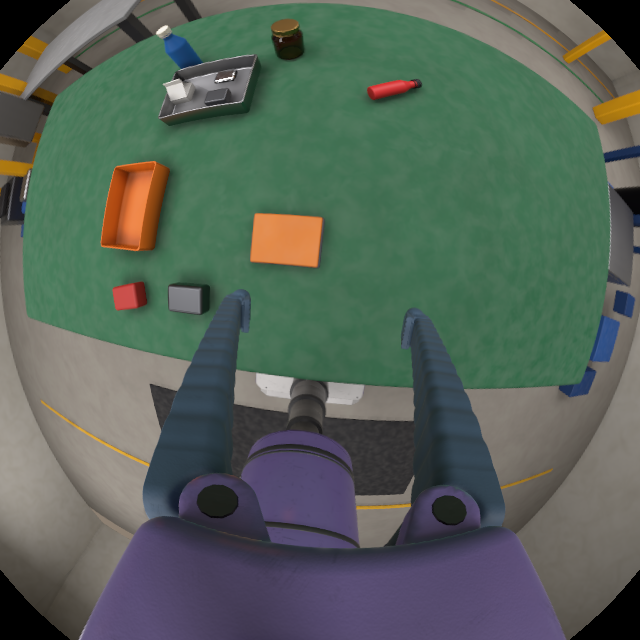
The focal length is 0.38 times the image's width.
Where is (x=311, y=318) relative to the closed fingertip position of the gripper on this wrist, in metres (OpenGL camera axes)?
(-0.026, -0.002, -0.192)

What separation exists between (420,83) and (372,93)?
0.127 metres

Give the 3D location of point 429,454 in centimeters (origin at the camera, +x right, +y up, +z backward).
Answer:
(3.9, -4.8, -7.3)

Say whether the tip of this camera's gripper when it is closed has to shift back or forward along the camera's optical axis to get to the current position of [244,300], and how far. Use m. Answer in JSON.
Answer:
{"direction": "back", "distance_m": 0.046}

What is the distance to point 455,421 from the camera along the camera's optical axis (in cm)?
8.1

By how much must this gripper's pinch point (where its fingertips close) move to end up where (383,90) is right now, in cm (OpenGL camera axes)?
(12.2, 47.0, -3.2)

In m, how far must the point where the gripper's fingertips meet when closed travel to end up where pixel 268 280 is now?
0.220

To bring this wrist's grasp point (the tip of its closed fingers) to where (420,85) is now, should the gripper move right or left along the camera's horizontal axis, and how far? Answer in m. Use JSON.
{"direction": "right", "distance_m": 0.214}

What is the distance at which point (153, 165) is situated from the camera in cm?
37.6

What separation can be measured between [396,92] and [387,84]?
27 mm

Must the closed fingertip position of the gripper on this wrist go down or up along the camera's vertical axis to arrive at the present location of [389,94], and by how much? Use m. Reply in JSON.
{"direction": "up", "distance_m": 0.472}

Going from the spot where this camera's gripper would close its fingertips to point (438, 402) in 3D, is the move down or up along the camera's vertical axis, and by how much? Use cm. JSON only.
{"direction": "down", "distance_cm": 4.2}

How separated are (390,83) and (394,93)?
0.083 ft

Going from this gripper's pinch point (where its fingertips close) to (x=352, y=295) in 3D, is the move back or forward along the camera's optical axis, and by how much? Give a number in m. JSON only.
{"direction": "forward", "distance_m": 0.177}

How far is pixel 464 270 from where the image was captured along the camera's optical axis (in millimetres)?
458

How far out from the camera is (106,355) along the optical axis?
1.504m

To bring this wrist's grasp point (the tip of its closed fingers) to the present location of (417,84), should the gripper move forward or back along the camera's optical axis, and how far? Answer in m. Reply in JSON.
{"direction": "forward", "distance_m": 0.025}

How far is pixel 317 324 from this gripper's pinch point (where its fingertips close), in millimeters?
195

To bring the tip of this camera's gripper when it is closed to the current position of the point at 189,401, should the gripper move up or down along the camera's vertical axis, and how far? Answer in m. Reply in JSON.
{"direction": "down", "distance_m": 0.035}

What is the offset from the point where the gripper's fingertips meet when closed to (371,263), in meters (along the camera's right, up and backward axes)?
(0.092, 0.106, -0.160)
